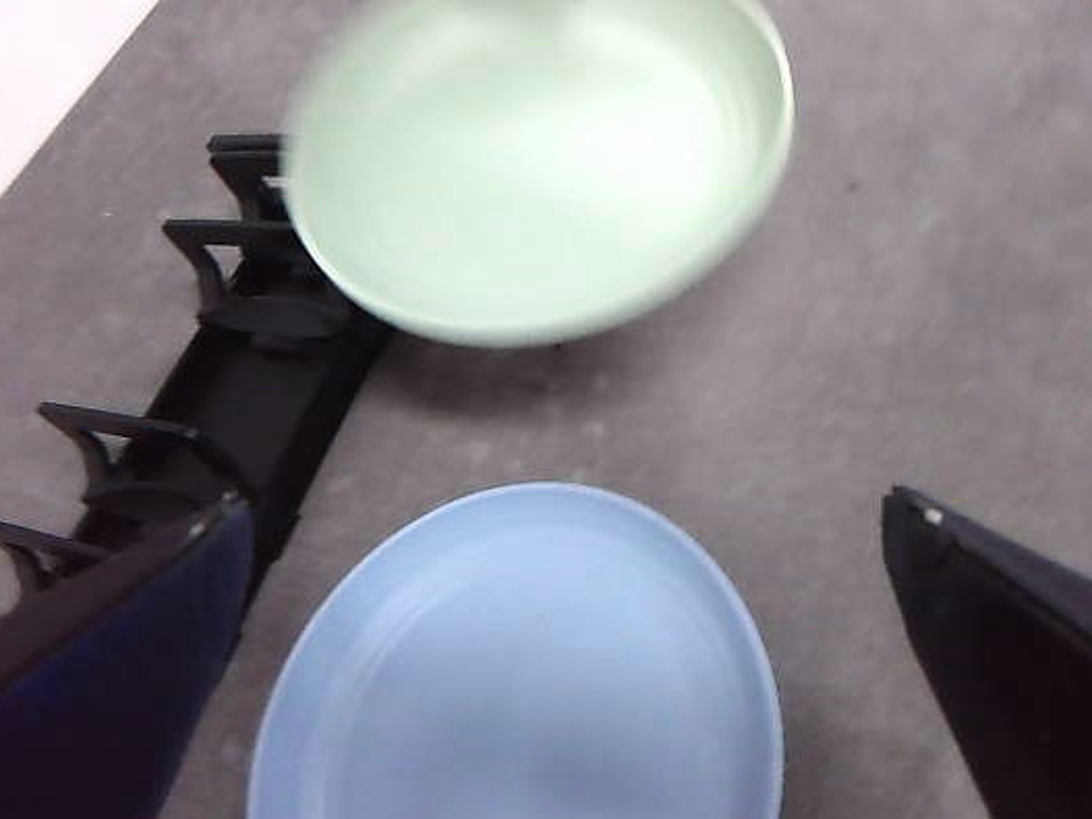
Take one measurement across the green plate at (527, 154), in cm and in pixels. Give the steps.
Real size ≈ 20.0 cm
Edges: (287, 190), (790, 94)
Size in pixels = sqrt((790 - 287)^2 + (190 - 94)^2) = 512 px
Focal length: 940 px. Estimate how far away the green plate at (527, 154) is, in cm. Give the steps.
Distance from the camera = focal length * real size / size in pixels = 940 * 20.0 / 512 = 36.7 cm
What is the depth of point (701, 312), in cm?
43.9
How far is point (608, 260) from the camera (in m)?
0.366
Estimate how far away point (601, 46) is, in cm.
40.0
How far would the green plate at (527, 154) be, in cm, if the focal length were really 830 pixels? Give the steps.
Distance from the camera = focal length * real size / size in pixels = 830 * 20.0 / 512 = 32.4 cm
